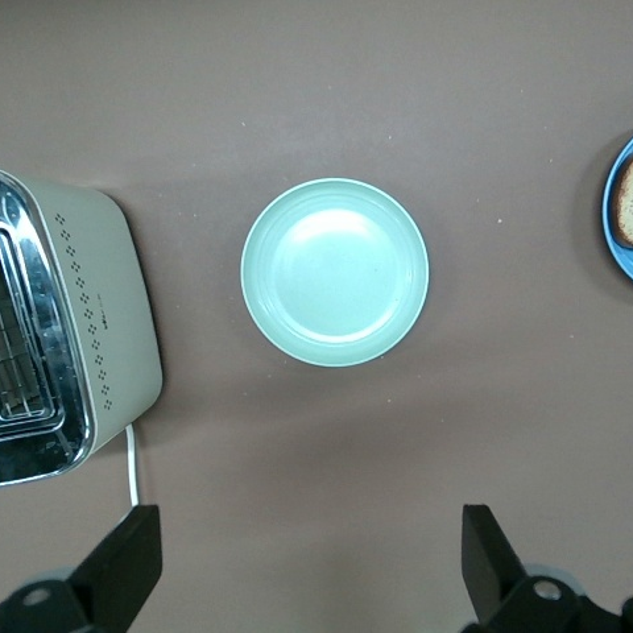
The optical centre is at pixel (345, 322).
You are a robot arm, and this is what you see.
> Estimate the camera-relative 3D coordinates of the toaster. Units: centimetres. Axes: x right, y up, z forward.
(-23.6, 4.6, 38.2)
